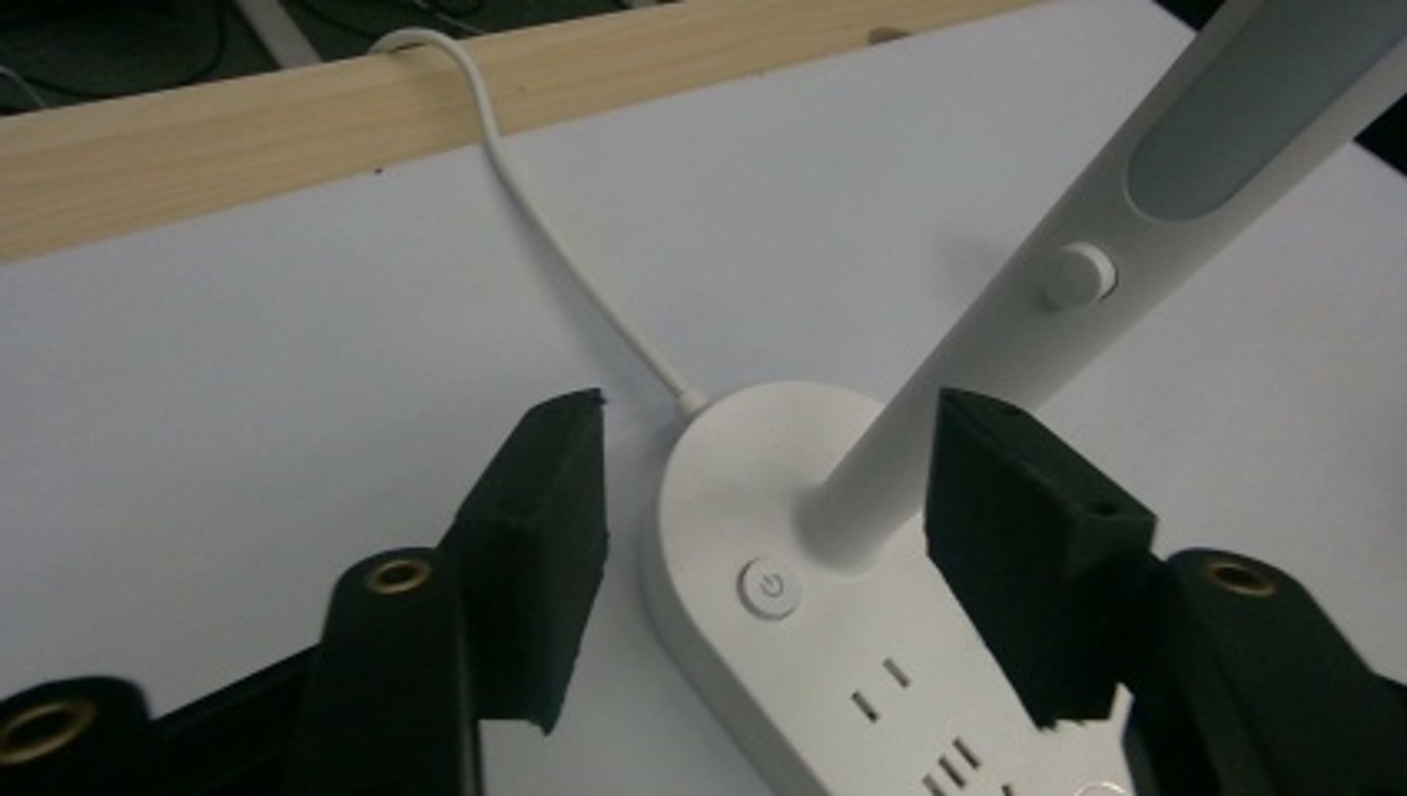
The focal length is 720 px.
width of the round power button at [768, 588]?
Answer: 15mm
